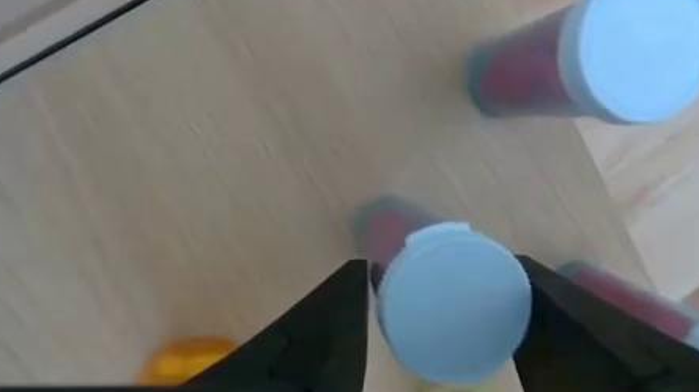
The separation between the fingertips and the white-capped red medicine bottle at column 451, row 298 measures 1.1 inches.
